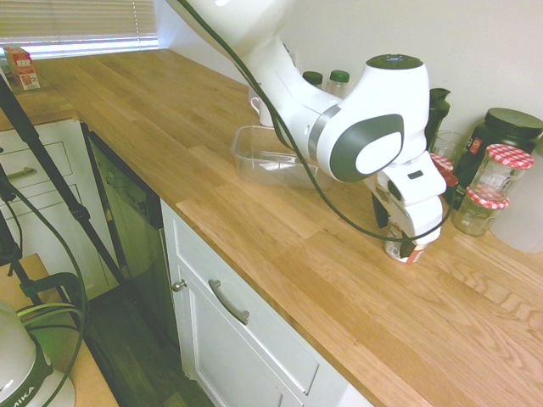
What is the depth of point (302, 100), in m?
0.46
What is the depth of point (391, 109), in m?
0.40
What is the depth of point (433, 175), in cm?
45.8
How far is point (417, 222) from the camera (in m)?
0.47
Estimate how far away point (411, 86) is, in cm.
39.5
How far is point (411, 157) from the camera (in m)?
0.46
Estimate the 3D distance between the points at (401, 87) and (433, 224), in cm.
19.8
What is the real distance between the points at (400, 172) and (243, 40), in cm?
29.4
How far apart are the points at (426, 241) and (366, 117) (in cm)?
21.7
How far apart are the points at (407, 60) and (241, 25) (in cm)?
22.8
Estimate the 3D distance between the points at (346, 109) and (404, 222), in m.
0.21
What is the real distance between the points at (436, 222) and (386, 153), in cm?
14.2
